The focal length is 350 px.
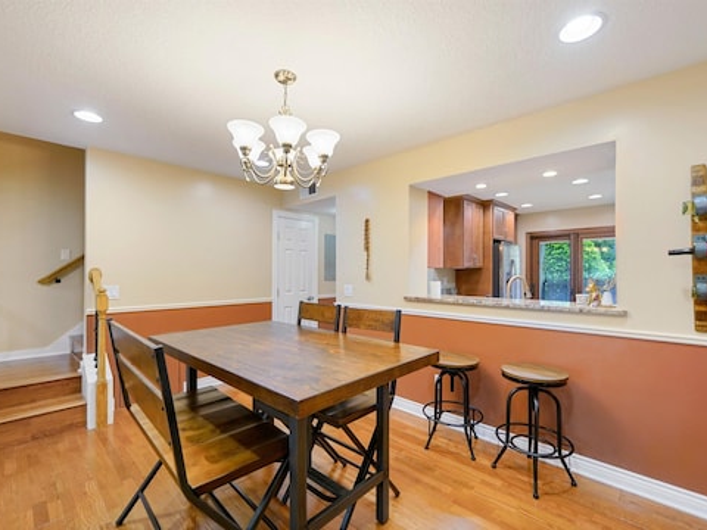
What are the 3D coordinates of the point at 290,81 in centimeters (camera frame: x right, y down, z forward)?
(-36, -105, 202)

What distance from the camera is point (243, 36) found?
1.66 meters

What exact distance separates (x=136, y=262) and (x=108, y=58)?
82.9 inches

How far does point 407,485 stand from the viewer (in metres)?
2.10

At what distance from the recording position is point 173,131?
2.81m

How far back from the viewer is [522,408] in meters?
2.53

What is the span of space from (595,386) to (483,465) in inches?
34.5

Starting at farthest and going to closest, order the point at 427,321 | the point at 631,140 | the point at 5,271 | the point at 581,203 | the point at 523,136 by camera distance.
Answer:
the point at 581,203 > the point at 5,271 > the point at 427,321 > the point at 523,136 > the point at 631,140

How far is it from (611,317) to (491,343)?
0.81 metres

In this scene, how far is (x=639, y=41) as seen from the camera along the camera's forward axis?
5.53ft

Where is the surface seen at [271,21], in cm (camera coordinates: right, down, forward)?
(-36, -108, 157)

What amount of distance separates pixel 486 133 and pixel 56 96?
2.95 metres

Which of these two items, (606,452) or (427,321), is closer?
(606,452)

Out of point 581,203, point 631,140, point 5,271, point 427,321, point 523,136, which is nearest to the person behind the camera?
point 631,140

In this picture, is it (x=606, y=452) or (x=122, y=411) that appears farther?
(x=122, y=411)

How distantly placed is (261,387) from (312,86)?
1.72 metres

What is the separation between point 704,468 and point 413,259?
225 centimetres

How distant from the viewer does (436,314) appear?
3046 millimetres

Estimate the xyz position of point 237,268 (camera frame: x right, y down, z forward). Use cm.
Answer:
(-138, 5, 422)

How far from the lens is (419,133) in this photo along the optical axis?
9.30ft

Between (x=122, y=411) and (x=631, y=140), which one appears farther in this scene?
(x=122, y=411)

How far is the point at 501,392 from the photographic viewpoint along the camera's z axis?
263 centimetres

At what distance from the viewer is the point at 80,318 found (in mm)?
4095
